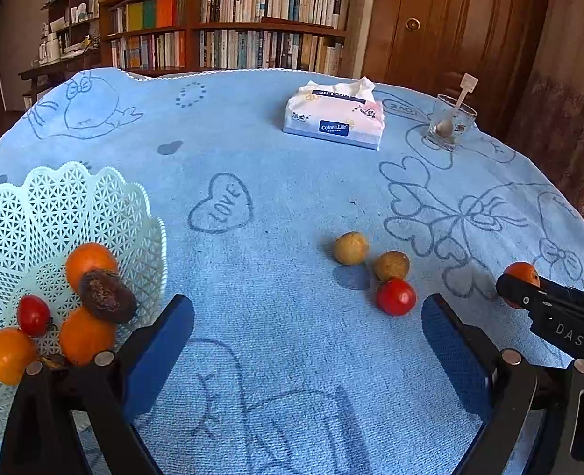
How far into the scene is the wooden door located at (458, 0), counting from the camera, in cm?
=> 81.8cm
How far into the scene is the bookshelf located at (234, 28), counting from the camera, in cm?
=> 112.7cm
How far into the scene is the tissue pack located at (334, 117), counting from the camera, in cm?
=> 33.6cm
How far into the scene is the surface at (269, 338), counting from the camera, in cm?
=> 17.7cm
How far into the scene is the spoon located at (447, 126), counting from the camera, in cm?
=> 37.6cm
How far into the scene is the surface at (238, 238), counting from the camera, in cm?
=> 23.2cm
